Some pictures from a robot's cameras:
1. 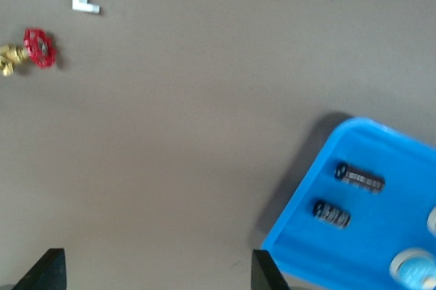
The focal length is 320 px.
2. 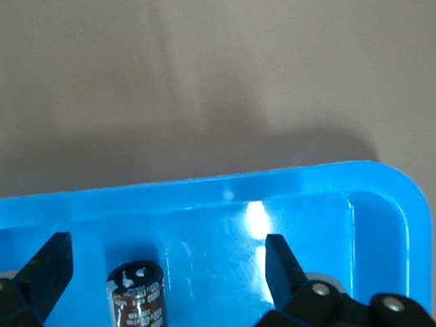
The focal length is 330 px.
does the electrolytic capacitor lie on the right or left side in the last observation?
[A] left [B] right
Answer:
A
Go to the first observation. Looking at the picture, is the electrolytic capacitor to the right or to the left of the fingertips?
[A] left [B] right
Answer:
B
